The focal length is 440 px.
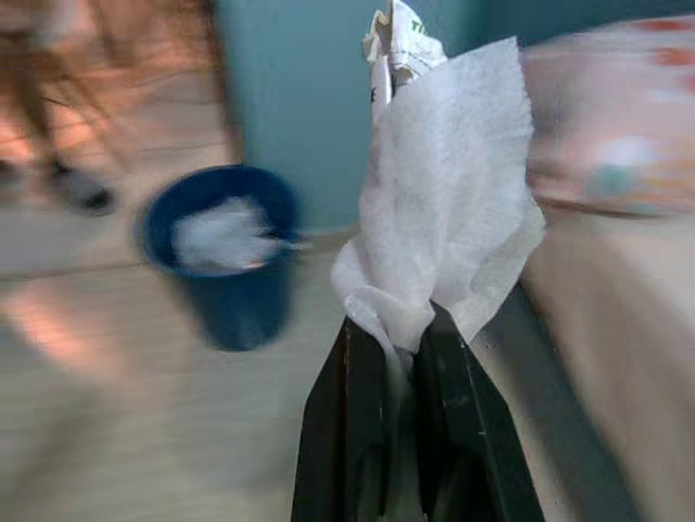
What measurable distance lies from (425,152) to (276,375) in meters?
0.870

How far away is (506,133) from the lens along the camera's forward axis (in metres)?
0.087

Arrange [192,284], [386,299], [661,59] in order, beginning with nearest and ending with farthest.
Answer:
[386,299] < [661,59] < [192,284]

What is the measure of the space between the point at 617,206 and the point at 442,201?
1.745 ft

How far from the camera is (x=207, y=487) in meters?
0.789

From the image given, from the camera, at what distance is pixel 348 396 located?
68 millimetres

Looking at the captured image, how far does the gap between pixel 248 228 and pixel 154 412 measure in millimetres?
408

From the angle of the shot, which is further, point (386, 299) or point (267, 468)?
point (267, 468)

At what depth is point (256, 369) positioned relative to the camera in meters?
0.905

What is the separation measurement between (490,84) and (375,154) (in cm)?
2.6

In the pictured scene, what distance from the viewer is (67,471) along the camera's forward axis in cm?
80.6

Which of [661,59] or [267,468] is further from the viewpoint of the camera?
[267,468]

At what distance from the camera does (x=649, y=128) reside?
19.78 inches

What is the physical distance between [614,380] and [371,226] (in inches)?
22.06

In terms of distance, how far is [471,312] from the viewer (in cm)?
10.1

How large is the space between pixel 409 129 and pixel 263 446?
0.842m

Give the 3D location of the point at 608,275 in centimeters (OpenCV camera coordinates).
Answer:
(30.9, 2.4, 52.2)

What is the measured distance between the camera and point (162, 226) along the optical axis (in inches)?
33.53

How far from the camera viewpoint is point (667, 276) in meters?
0.479

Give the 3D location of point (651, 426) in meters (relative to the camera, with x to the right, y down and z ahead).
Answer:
(0.329, 0.186, 0.477)

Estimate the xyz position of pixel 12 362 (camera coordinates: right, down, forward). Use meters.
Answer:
(-0.703, 0.224, 0.912)

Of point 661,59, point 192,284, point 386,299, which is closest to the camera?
point 386,299

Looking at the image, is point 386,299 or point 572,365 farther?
point 572,365
